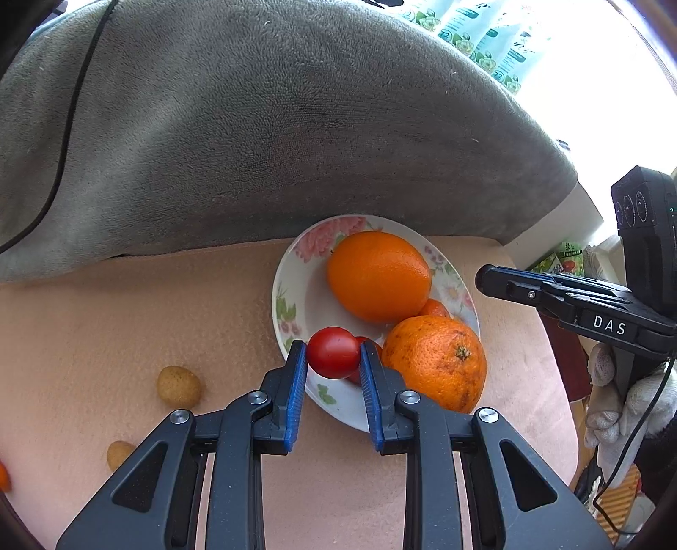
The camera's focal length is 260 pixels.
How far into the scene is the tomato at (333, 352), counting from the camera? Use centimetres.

10.9

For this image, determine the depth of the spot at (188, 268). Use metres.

0.171

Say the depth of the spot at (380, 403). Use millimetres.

75

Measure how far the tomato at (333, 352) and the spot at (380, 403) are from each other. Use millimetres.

38

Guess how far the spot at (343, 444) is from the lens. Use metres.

0.151

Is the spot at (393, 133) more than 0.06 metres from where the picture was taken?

Yes

